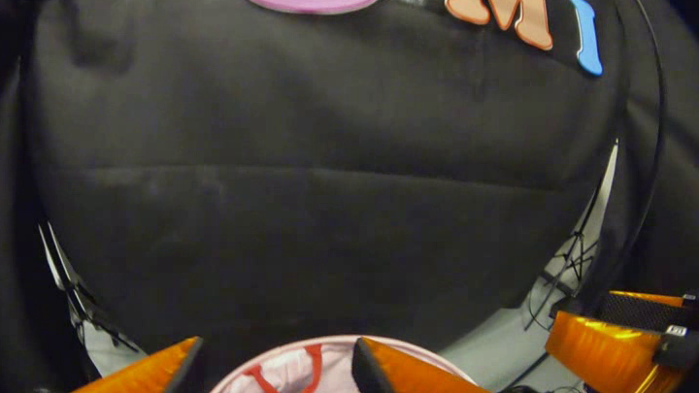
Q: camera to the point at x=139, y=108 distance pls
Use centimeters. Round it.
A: 37 centimeters
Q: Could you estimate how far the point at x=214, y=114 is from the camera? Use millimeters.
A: 422 millimeters
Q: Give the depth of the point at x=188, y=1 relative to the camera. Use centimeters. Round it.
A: 34 centimeters
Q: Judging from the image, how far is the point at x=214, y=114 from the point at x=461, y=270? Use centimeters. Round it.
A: 62 centimeters
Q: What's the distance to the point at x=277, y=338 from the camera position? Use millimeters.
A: 614 millimeters
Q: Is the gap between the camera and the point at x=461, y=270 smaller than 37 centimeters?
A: Nope
